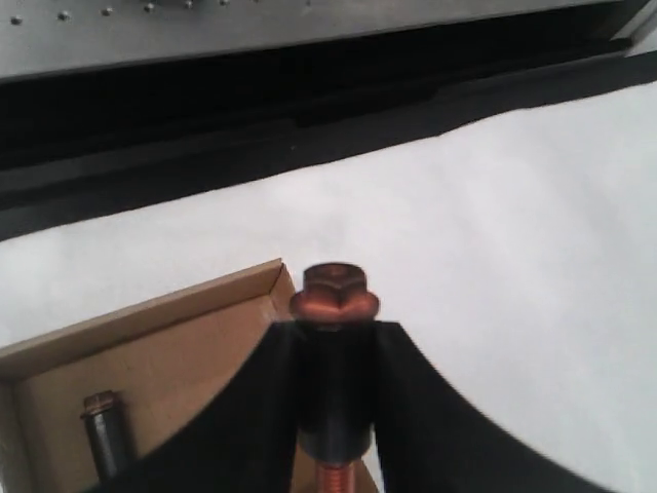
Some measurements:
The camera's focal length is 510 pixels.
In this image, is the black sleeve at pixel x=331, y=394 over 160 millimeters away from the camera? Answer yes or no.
No.
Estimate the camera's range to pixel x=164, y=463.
65 millimeters.
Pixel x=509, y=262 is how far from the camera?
400 millimeters.
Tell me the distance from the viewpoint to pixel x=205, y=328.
314 millimeters.
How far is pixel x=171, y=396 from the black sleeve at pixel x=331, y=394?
218 millimeters.
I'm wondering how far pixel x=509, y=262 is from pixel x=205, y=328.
237 millimeters.
